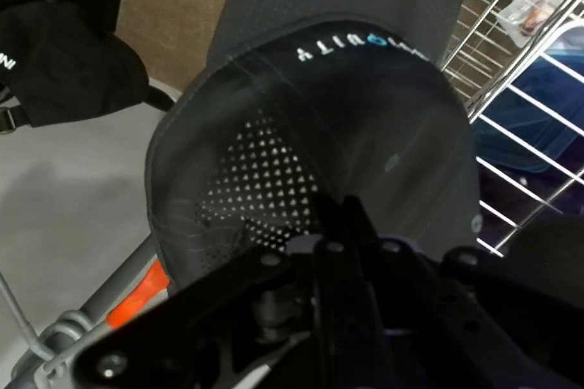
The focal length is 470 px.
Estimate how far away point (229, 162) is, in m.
0.17
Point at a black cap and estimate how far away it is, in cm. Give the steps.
Location: (39, 54)
Edge pixels: (30, 2), (50, 124)
Size in pixels = sqrt((50 - 30)^2 + (124 - 2)^2) = 124 px
Real size ≈ 10.9 cm
Depth = focal length * real size / size in pixels = 470 * 10.9 / 124 = 41.3 cm
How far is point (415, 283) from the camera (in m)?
0.10
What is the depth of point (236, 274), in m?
0.11
